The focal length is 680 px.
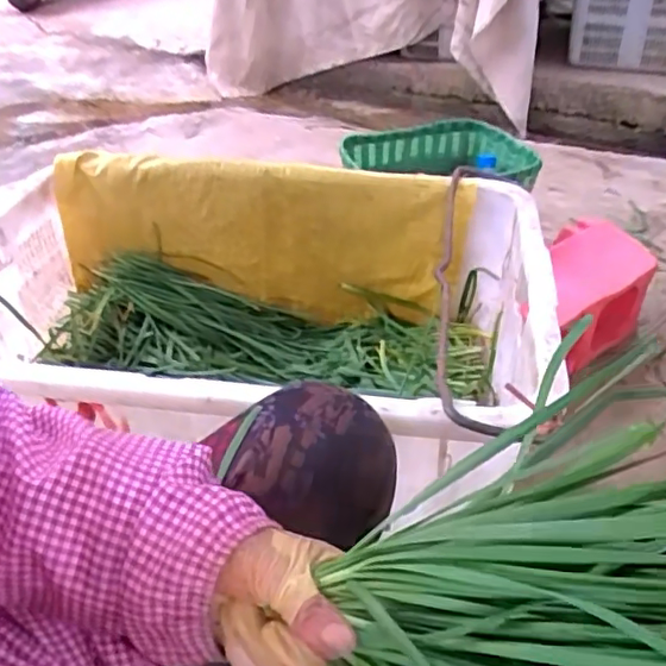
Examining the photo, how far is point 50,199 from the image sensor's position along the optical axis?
919 mm

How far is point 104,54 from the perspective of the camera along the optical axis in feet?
8.457

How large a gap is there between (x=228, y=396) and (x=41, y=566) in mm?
223

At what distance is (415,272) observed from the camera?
0.977 m

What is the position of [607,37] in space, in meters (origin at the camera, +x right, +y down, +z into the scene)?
(0.907, -0.978, 2.245)

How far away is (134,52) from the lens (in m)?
2.553

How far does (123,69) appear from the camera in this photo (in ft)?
8.095

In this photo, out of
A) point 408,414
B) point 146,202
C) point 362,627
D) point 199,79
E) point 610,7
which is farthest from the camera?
point 199,79

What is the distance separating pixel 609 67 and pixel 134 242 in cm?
195.9

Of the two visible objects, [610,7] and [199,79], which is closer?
[610,7]

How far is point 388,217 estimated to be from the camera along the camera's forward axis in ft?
3.060

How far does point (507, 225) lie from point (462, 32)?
1583 mm

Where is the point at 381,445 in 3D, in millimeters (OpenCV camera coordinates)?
(34, 80, 481)

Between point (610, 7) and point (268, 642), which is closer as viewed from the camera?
point (268, 642)

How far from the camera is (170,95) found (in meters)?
2.440

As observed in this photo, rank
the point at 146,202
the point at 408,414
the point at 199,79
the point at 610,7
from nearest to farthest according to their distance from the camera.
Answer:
1. the point at 408,414
2. the point at 146,202
3. the point at 610,7
4. the point at 199,79

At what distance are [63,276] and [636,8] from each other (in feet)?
6.663

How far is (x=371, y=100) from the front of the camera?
2622 millimetres

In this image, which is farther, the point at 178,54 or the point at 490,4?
the point at 178,54

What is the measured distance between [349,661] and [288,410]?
185mm

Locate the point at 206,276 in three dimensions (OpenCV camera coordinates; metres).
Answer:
(-0.193, -0.086, 1.036)

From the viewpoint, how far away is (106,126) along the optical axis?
85.14 inches

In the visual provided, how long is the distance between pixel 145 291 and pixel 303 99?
1.729 metres
